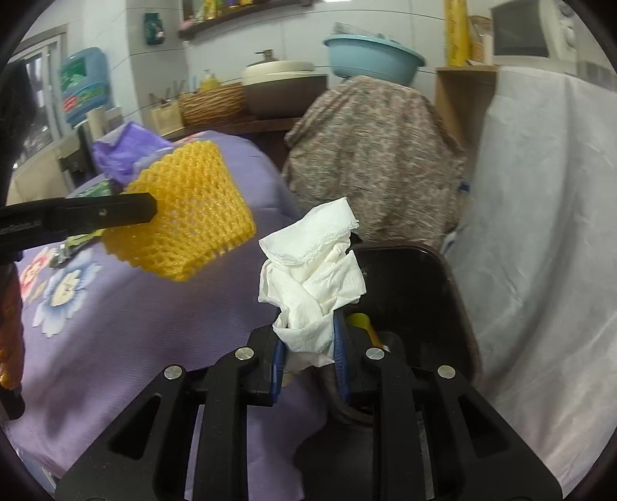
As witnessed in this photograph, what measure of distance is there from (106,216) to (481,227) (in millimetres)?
511

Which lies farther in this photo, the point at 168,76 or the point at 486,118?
the point at 168,76

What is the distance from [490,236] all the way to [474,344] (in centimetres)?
19.7

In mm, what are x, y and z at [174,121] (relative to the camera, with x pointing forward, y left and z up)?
(866, 634, 606)

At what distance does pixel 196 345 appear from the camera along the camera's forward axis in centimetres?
13.9

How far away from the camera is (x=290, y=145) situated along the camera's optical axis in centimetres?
69.4

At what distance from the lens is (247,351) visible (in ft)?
0.251

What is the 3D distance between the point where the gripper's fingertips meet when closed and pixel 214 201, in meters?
0.091

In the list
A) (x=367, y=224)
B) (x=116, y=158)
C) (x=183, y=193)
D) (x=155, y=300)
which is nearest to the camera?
(x=183, y=193)

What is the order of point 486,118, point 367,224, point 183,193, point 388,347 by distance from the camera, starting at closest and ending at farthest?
point 183,193, point 486,118, point 388,347, point 367,224

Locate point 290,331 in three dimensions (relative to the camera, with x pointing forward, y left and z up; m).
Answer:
(0.090, 0.007, -0.032)

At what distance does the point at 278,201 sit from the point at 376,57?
59.2 centimetres

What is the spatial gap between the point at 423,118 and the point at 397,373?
69.2cm

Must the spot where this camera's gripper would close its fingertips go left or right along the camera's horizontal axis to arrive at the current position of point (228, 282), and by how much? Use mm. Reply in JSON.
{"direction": "left", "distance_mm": 63}

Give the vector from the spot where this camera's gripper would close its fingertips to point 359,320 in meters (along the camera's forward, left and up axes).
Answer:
(0.370, -0.112, -0.121)

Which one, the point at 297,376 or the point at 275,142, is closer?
the point at 297,376

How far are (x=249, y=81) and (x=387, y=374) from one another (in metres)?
0.762

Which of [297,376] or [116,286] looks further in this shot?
[297,376]

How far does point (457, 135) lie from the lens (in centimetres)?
85.7

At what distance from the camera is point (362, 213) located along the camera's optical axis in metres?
0.754

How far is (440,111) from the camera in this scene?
2.671 feet

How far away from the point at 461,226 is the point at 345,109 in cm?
43.4

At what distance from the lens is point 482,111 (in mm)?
649

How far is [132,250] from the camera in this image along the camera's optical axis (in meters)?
0.115

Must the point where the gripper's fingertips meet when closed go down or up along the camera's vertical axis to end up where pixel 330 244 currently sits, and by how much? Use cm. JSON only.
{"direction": "up", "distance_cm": 3.9}

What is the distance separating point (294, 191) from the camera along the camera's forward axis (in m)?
0.787

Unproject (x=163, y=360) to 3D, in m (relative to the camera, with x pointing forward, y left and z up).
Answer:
(0.120, 0.094, -0.072)
